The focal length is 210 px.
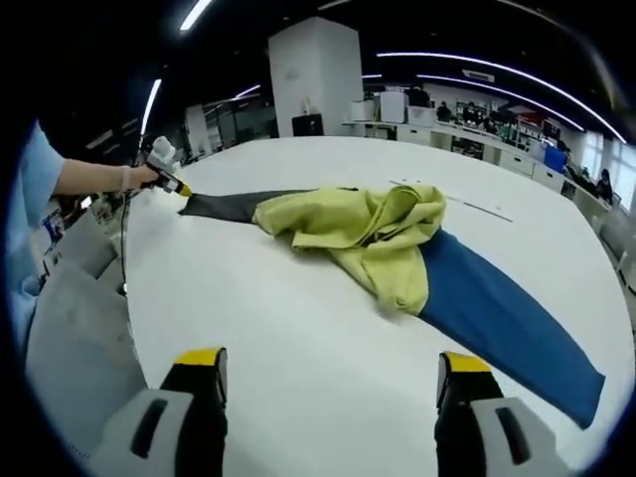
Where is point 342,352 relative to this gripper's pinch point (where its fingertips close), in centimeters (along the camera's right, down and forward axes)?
(0.1, 2.9, 4.1)

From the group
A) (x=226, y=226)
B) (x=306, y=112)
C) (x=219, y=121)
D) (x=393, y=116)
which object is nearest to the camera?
(x=226, y=226)

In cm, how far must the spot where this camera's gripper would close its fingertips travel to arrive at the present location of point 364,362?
5.0

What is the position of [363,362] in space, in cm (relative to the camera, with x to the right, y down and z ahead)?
(2.9, 9.0, 15.9)

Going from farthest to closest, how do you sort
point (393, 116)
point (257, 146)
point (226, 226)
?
point (393, 116)
point (257, 146)
point (226, 226)

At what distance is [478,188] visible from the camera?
1.341ft

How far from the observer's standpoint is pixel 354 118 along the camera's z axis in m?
2.233

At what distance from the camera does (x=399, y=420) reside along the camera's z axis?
0.115 m

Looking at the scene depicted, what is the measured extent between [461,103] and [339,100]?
12.131 feet

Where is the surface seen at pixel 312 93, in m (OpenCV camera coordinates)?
(-0.207, -2.124, 2.168)

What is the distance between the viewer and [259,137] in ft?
13.741

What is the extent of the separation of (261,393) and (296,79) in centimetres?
328.9

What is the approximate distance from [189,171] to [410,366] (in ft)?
4.598

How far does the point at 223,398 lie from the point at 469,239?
338mm

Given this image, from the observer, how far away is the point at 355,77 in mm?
2380

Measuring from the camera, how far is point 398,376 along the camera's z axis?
14.4 cm

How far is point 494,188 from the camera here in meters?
0.413

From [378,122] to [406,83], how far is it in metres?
3.210

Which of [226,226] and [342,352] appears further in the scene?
[226,226]

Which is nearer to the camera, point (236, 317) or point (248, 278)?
point (236, 317)

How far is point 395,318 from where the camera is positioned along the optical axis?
18.6cm

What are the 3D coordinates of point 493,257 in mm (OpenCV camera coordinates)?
(233, 4, 230)

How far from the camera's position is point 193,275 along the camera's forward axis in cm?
26.4

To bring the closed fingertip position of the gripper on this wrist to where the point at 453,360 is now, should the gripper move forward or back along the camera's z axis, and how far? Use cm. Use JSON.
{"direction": "back", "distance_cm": 4.5}

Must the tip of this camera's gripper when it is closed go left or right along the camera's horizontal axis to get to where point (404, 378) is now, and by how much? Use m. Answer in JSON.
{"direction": "right", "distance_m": 0.051}

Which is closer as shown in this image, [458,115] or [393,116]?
[393,116]

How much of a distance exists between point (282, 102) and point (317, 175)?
2.959 m
